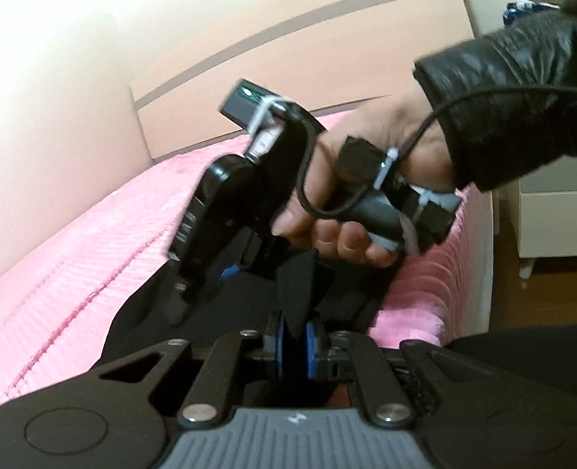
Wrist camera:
| the wooden headboard at [303, 54] depth from viewpoint | 1057 millimetres |
